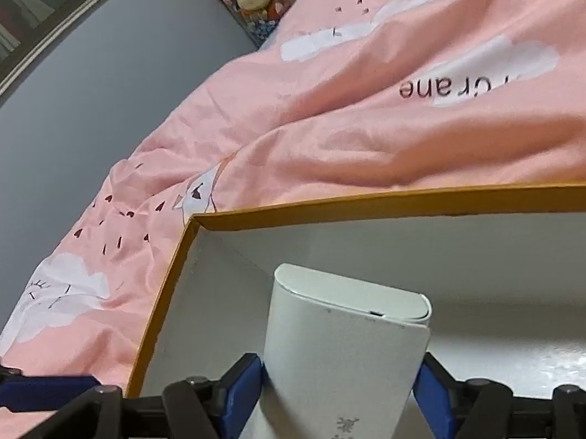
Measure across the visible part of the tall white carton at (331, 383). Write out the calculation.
Real size ≈ 4.3 cm
Edges: (265, 371), (408, 397)
Apparent size = √((408 − 265)² + (397 − 371)²) = 145 px
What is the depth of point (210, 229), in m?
0.215
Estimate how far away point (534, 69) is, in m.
0.281
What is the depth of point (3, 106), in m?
0.882
